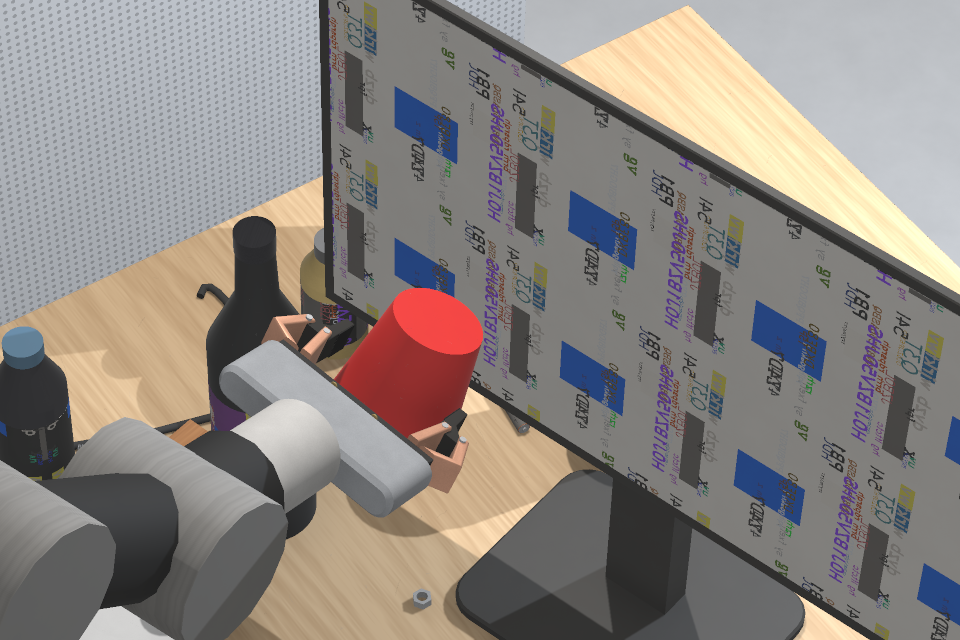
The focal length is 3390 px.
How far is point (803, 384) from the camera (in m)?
2.18
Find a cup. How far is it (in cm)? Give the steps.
Location: (415, 360)
Edge pixels: (380, 416), (464, 305)
Apparent span = √((464 − 380)² + (416 − 305)²) = 139 px
Real span ≈ 9.2 cm
Depth = focal length × real span / apparent span = 3390 × 9.2 / 139 = 224.4 cm
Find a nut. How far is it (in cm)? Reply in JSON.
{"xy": [419, 595], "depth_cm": 249.9}
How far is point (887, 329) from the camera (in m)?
2.09
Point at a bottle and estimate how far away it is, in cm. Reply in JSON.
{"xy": [33, 408], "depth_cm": 246.3}
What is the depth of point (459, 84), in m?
2.23
